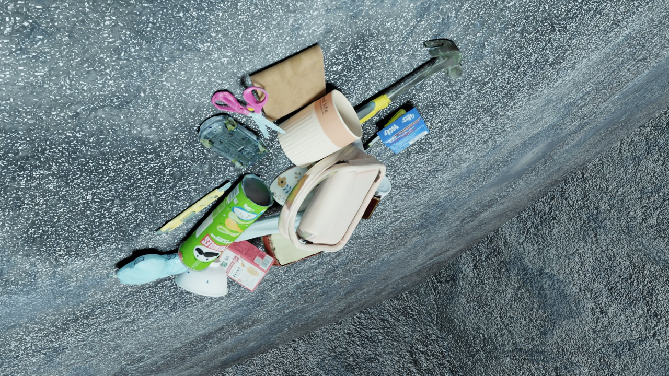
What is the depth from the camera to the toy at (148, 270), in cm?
94.3
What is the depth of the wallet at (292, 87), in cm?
67.0
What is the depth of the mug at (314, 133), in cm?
74.7
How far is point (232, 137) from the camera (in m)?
0.685
